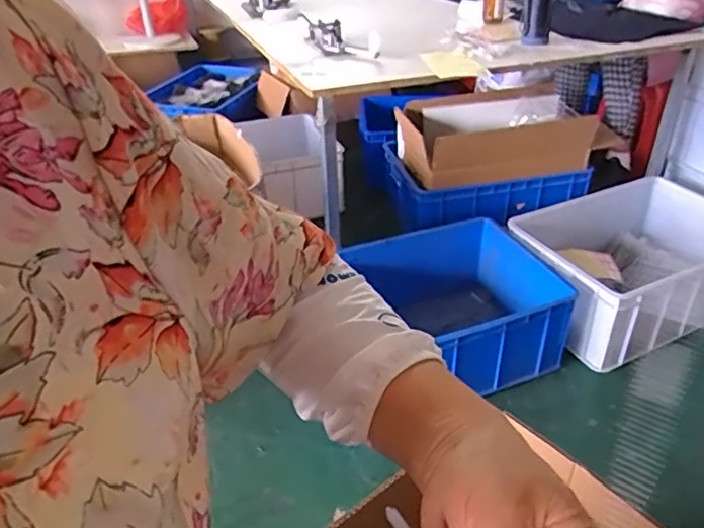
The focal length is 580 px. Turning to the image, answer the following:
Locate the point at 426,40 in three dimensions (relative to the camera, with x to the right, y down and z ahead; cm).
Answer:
(19.2, -57.0, 148.1)

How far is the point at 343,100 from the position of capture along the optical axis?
95.24 inches

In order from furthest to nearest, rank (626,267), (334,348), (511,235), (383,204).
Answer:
1. (383,204)
2. (626,267)
3. (511,235)
4. (334,348)

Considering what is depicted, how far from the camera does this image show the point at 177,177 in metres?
0.26

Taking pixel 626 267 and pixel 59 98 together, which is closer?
pixel 59 98

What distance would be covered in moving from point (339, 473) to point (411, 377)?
100.3cm

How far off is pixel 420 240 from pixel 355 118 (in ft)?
2.77

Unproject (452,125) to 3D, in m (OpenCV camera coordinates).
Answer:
(0.309, -0.422, 1.763)

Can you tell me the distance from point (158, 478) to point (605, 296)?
126.3 centimetres

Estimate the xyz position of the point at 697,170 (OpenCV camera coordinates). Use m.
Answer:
(1.033, -0.280, 1.668)

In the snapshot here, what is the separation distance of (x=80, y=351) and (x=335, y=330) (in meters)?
0.16

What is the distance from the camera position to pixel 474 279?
5.491ft

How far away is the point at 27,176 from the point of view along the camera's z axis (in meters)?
0.18

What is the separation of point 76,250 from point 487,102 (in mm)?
1767

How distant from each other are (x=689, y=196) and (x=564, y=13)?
69.9cm

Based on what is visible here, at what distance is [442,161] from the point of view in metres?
1.73

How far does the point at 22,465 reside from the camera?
0.17 metres

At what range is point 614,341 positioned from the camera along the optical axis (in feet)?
4.43

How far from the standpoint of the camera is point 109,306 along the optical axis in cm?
20.8

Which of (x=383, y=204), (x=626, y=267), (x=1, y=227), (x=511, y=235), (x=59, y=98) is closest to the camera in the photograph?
(x=1, y=227)

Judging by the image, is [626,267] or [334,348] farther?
[626,267]

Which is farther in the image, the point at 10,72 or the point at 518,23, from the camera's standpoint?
the point at 518,23

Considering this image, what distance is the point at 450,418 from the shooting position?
267mm
